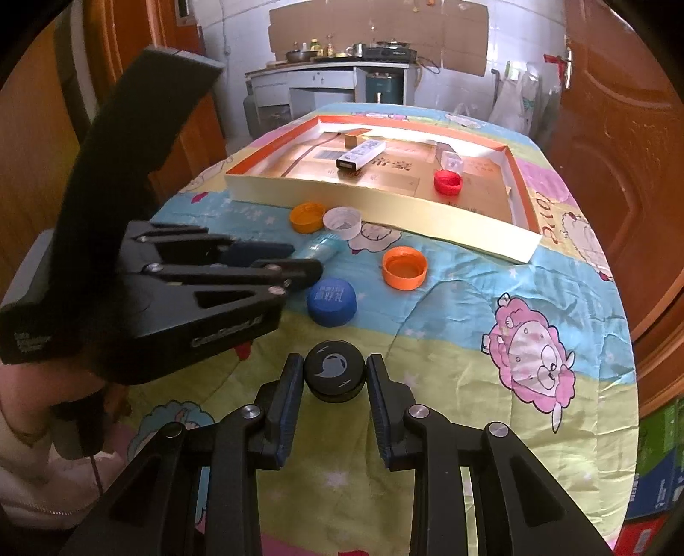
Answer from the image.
Is point (437, 306) nearer to the camera than point (471, 173), or the other way round? Reply in plain English.
Looks like point (437, 306).
Camera distance of the blue cap near (331, 300)? Roughly is fine. Reply in plain English.
It's roughly 0.15 m from the lens.
Of the black cap near (334, 377) and the kitchen counter near (342, 73), which sits deeper in the scene? Reply in plain English.
Probably the kitchen counter.
How far back from the lens is point (329, 83)? Roughly is fine. Reply in plain English.
Depth: 1.34 m.
At what distance from the camera does point (368, 519) appear? Roughly is fine. Reply in plain English.
The camera is 0.09 m from point (368, 519).
Report the depth value at point (507, 251). Roughly is fine. Reply in plain English.
Around 0.17 m.
Tell me: point (227, 244) or point (338, 147), which is nearer the camera? Reply in plain English.
That would be point (227, 244).
